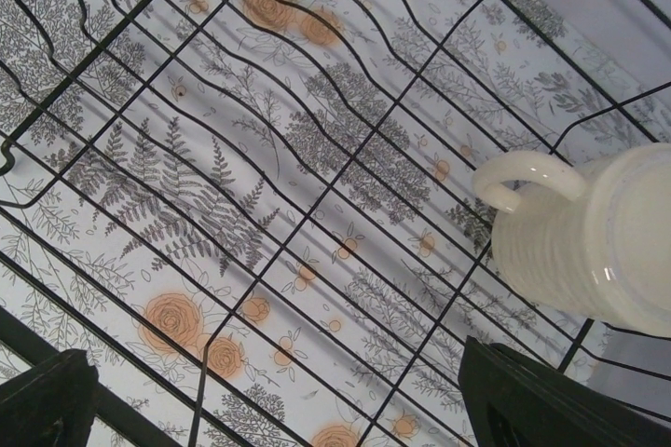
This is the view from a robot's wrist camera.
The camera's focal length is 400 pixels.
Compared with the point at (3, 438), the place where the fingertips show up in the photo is higher.
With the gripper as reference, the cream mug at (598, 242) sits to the right.
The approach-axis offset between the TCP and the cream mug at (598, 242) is 11.0 centimeters.
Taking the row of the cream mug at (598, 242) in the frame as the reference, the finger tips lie below it.
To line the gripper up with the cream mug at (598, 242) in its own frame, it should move 15.7 centimeters to the right and 2.1 centimeters down.
